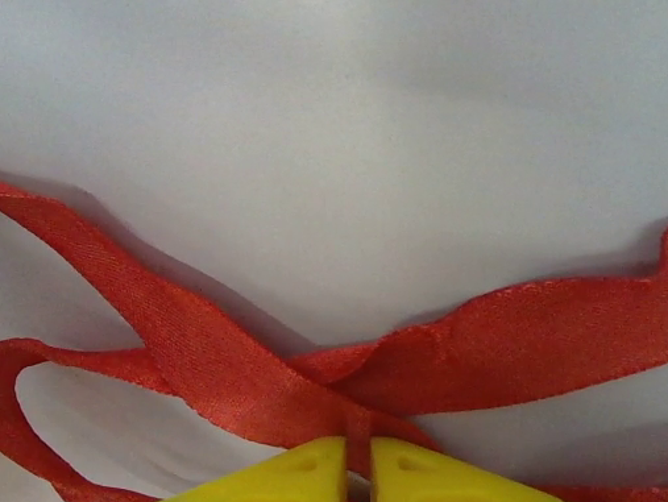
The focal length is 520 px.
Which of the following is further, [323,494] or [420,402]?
[420,402]

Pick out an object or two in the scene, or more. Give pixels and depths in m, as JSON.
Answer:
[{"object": "ribbon", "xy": [554, 332], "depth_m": 0.078}]

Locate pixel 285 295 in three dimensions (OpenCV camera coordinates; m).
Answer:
(-0.008, 0.008, 0.088)

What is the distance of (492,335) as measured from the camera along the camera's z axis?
0.080 metres

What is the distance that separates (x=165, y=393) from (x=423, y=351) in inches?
2.06

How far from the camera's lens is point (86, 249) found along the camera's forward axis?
0.315 feet

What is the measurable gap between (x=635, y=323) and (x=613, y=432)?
22mm

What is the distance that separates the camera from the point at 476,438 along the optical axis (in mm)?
90

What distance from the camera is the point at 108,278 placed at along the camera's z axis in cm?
9.6

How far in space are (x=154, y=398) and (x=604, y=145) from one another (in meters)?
0.096

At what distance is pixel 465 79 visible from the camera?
0.068m

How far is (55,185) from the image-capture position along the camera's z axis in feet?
0.313

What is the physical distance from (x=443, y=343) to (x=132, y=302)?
0.056m

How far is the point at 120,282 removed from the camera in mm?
96

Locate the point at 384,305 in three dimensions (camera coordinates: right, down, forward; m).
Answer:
(0.008, 0.009, 0.082)

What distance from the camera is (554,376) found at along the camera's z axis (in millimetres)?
81
